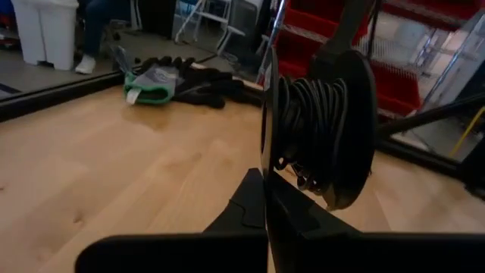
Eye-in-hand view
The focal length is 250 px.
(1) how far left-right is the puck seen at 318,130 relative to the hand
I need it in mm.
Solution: 20 millimetres right
